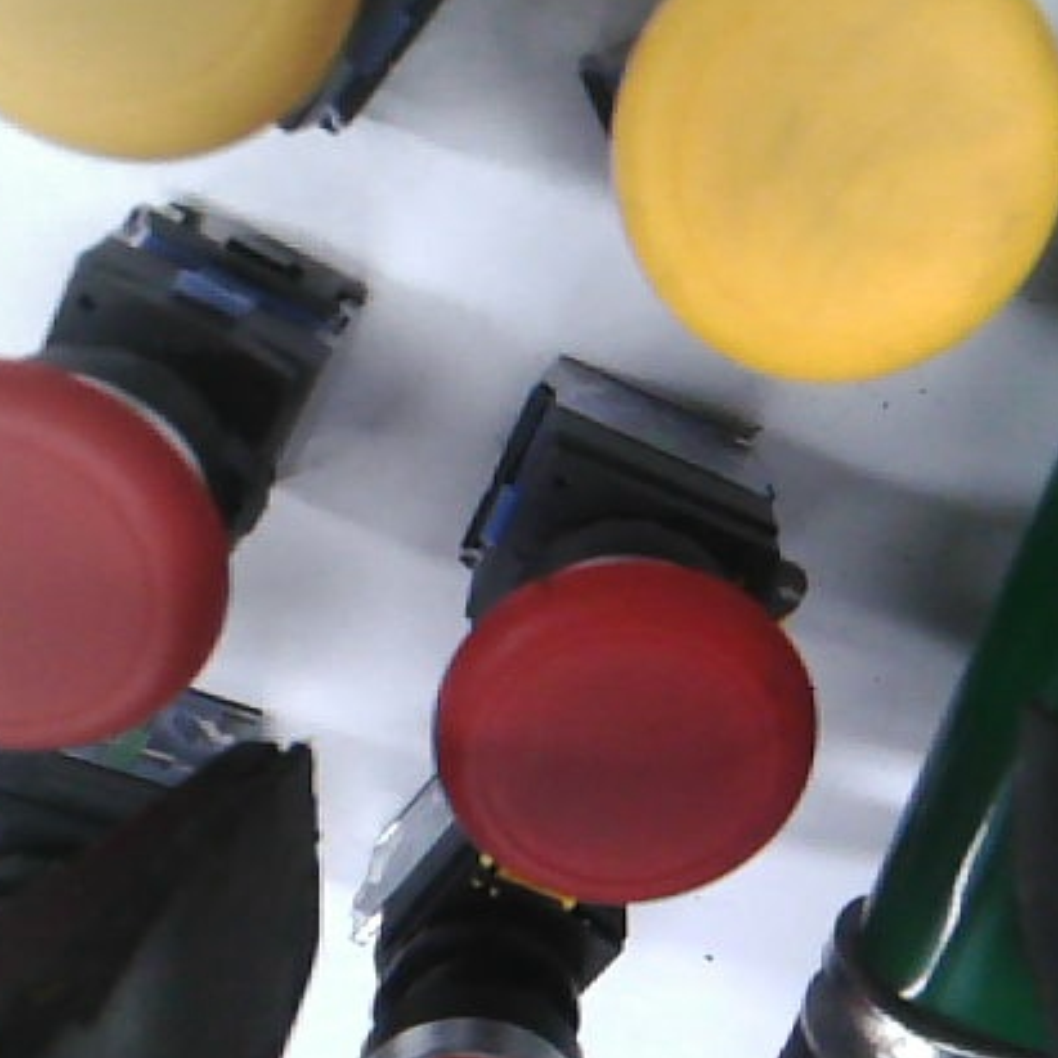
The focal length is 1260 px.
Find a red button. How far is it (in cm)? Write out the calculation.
Position in the image: (29, 536)
Opposite edges: (33, 364), (33, 747)
Span in the image = 747 - 364 = 383 px
Physical span ~ 3.6 cm
Distance = focal length * physical span / span in the image = 1260 * 3.6 / 383 = 11.8 cm
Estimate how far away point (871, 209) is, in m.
0.104
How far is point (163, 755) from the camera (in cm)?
19.5
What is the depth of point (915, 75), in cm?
10.1
